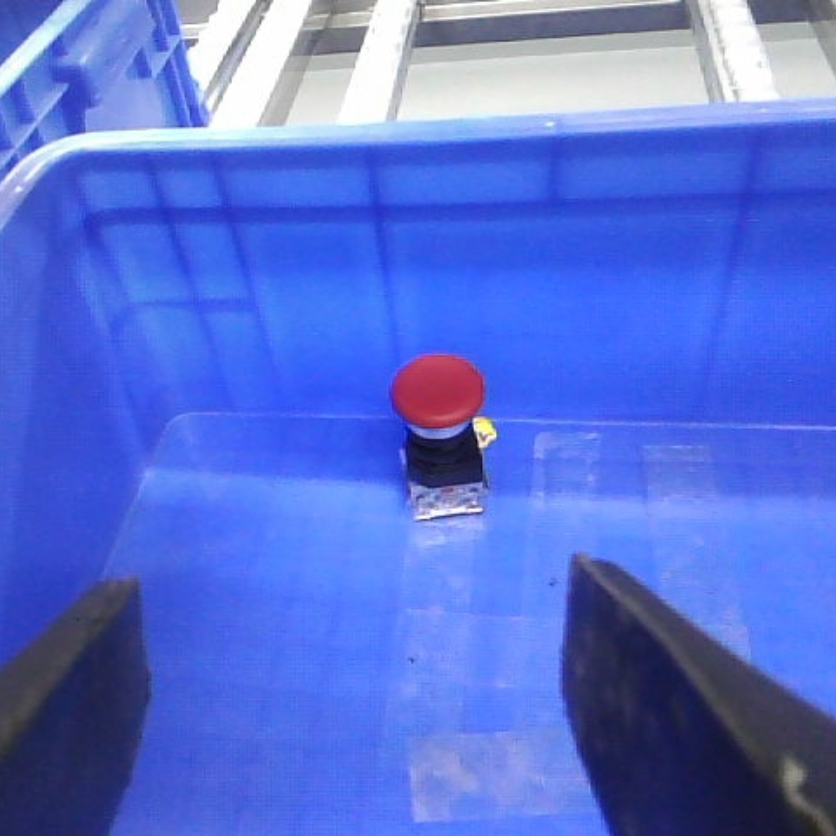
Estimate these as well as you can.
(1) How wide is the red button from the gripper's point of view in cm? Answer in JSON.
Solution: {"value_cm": 3.7}
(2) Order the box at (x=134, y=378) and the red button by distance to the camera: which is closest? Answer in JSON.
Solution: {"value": "red button"}
